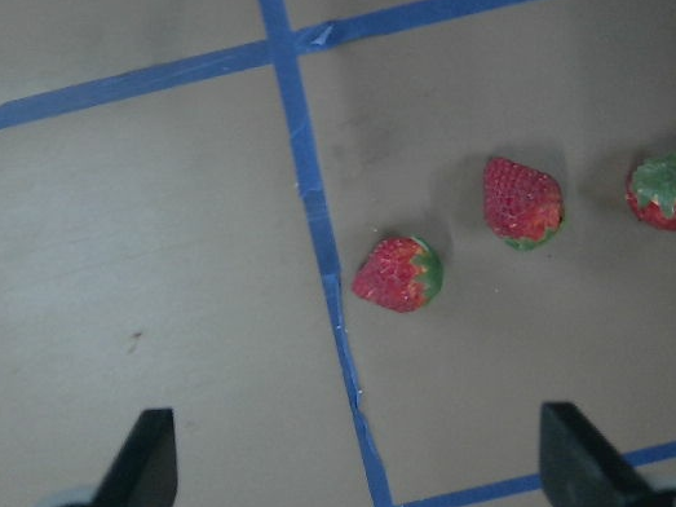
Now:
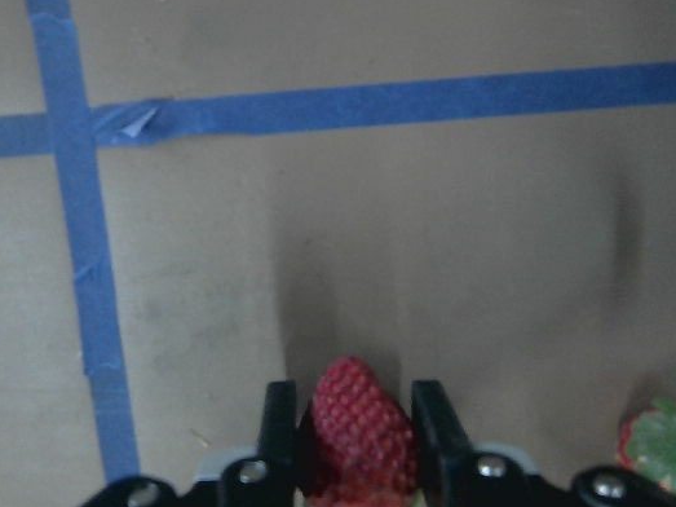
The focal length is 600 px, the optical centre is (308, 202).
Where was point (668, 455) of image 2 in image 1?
[655, 184]
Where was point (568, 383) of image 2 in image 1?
[592, 160]
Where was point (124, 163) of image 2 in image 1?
[315, 62]
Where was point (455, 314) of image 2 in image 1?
[519, 126]
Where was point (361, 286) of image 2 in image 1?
[461, 117]
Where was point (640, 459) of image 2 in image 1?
[639, 191]
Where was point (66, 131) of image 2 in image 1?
[279, 48]
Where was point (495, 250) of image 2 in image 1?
[539, 83]
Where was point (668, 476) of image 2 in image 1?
[656, 195]
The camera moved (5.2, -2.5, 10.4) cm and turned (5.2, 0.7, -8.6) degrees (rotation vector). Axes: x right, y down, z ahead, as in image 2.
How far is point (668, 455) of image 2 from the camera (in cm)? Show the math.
Same point in image 1: (655, 184)
Lens distortion: small
Corrected for the turn = (655, 184) rotated by (-5.2, -0.7, 8.6) degrees = (642, 290)
Parallax in y = 290 - 455 = -165 px
Pixels from centre = 290 - 202 = 88 px
Depth = (focal length * move down - pixels from centre * move ahead) / parallax = (600 * (-2.5) - 88 * 10.4) / (-165) = (-1500 - 915.2) / (-165) = -2415.2 / (-165) = 14.6 cm
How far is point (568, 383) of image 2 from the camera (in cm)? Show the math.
Same point in image 1: (592, 160)
Lens distortion: small
Corrected for the turn = (592, 160) rotated by (-5.2, -0.7, 8.6) degrees = (582, 257)
Parallax in y = 257 - 383 = -126 px
Pixels from centre = 257 - 202 = 55 px
Depth = (focal length * move down - pixels from centre * move ahead) / parallax = (600 * (-2.5) - 55 * 10.4) / (-126) = (-1500 - 572) / (-126) = -2072 / (-126) = 16.4 cm
